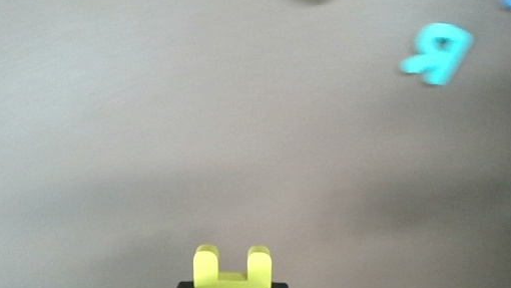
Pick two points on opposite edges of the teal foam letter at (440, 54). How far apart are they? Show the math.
True span ≈ 3.0 cm
Opposite edges: (415, 40), (458, 65)
Apparent span = sqrt((458 - 415)^2 + (65 - 40)^2) = 50 px
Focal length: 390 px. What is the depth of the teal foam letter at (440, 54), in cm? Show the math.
Distance = focal length * true span / apparent span = 390 * 3.0 / 50 = 23.4 cm
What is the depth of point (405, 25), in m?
0.239
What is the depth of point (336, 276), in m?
0.283
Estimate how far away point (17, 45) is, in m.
0.269
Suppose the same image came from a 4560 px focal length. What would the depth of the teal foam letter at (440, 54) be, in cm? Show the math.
Distance = focal length * true span / apparent span = 4560 * 3.0 / 50 = 273.6 cm
